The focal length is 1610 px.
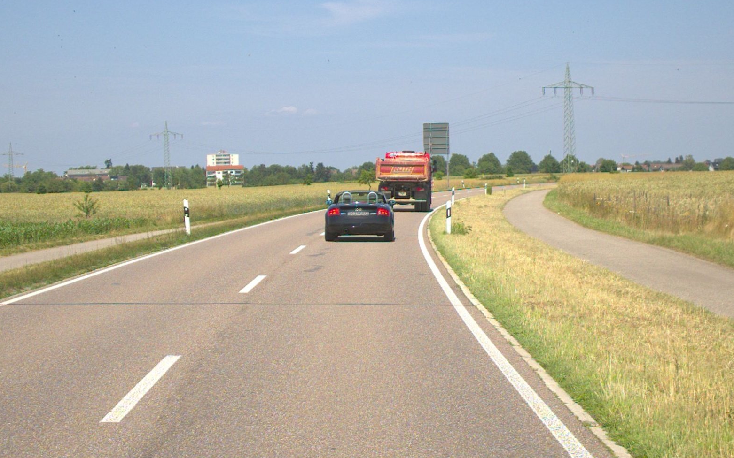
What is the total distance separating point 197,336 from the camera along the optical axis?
1574cm

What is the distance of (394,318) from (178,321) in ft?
7.89

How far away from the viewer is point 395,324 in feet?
56.8

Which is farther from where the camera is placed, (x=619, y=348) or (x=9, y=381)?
(x=619, y=348)

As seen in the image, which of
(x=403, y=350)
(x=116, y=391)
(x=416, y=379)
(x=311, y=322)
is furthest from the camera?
(x=311, y=322)

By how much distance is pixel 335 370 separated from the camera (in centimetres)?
1308

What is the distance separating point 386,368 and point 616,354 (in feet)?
7.43

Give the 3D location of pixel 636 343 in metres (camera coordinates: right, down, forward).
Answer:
(2.52, 1.06, 15.11)

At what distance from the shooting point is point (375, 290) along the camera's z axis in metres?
22.7

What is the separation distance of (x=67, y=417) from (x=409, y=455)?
250cm

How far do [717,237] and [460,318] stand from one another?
25.5 metres

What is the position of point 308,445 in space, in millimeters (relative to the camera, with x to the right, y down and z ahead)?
(-341, 1254, 9403)

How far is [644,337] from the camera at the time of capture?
1603 cm

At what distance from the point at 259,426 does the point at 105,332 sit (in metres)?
6.42

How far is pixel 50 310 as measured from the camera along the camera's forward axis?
61.6 feet

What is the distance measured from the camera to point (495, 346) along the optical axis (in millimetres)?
15213

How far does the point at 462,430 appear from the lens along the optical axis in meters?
10.1

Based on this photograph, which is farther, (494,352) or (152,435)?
(494,352)

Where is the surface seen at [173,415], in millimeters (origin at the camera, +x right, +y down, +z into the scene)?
(-1282, 1229, 10665)

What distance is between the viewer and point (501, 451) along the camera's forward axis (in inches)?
367

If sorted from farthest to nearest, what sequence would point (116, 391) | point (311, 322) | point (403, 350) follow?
point (311, 322), point (403, 350), point (116, 391)

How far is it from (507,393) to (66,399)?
124 inches

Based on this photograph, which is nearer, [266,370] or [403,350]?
[266,370]
